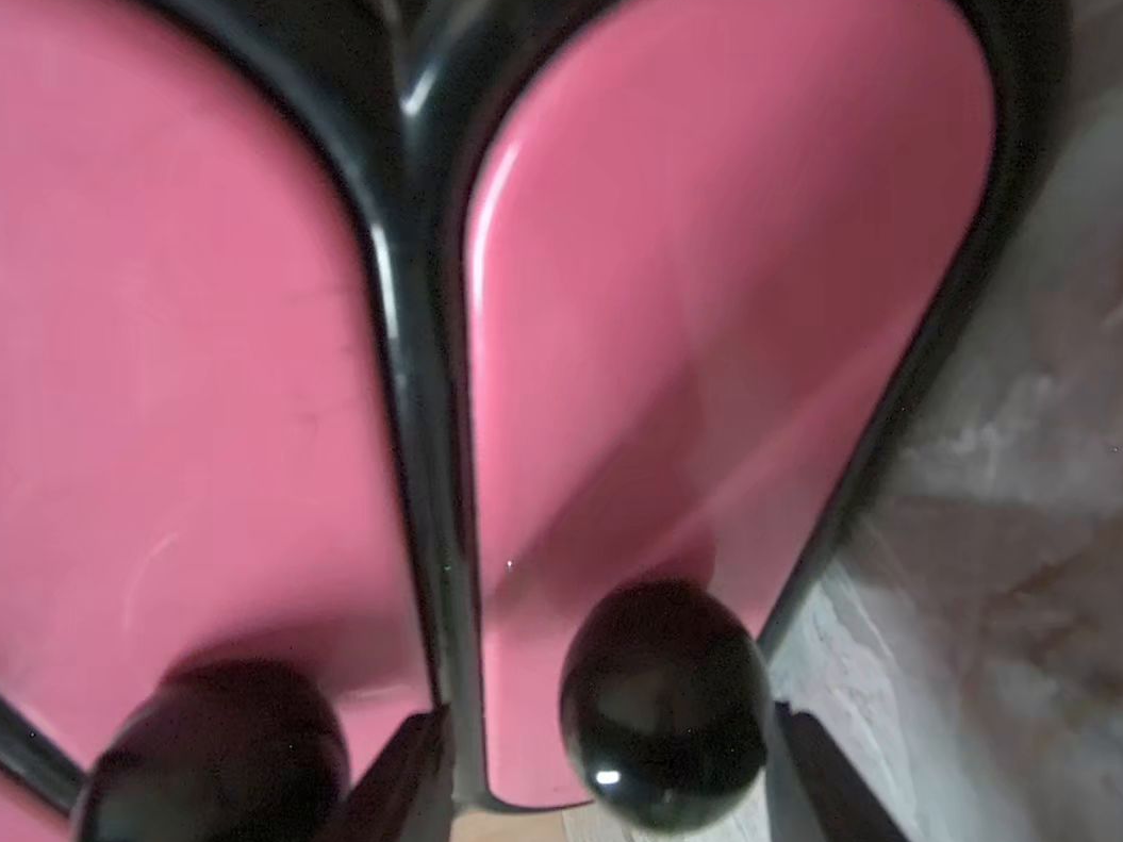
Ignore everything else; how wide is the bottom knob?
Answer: 1.0 in
